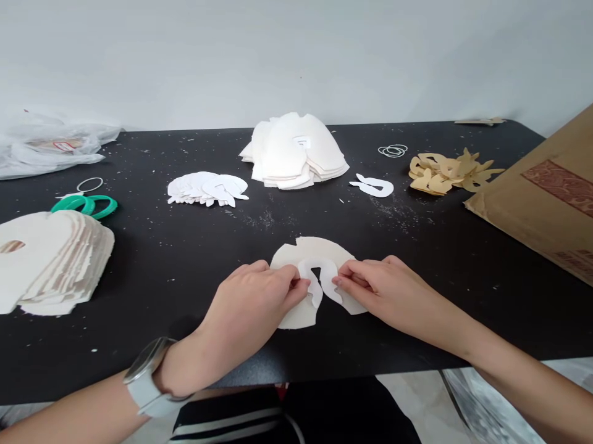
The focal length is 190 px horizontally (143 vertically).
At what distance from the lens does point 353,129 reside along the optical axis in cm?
48.2

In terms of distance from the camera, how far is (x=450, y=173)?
1.204ft

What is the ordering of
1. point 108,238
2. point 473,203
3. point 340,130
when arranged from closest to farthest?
point 108,238, point 473,203, point 340,130

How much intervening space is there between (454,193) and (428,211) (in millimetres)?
81

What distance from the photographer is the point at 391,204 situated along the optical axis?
13.20 inches

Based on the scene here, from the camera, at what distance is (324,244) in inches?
10.86

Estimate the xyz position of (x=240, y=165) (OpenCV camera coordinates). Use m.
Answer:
(-0.114, -0.153, 0.383)

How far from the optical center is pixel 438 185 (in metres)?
0.364

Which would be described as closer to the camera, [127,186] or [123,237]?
[123,237]

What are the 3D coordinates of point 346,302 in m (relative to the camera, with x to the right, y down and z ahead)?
(0.057, 0.126, 0.231)

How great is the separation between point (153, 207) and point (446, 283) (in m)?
0.456

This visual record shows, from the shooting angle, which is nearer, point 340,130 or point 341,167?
point 341,167

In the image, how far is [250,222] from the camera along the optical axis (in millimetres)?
298

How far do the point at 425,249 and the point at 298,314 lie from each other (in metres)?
0.209

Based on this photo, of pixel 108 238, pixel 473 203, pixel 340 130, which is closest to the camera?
pixel 108 238

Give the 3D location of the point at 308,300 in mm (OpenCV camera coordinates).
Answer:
(13, 122, 226)

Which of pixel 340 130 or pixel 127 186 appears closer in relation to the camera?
pixel 127 186

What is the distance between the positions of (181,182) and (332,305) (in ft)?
1.120

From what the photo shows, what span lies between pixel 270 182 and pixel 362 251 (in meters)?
0.213

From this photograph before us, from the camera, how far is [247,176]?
35.7 centimetres

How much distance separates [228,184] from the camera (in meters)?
0.332

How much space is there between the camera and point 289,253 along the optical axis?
267mm

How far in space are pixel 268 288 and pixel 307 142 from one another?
0.304m
